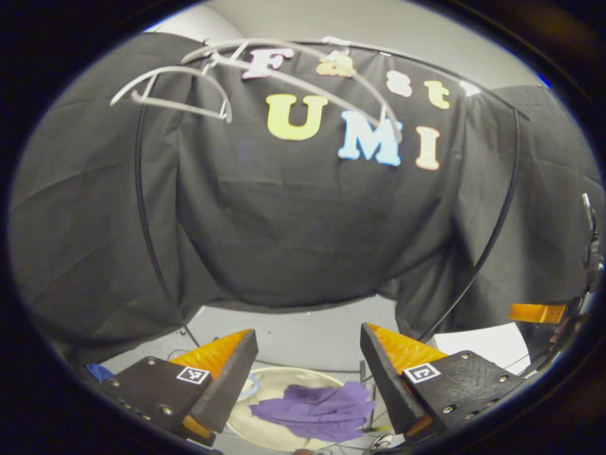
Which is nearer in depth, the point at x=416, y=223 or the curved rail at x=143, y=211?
the curved rail at x=143, y=211
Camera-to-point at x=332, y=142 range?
41.0 inches
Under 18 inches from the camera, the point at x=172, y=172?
no
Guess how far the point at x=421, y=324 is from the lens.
40.9 inches
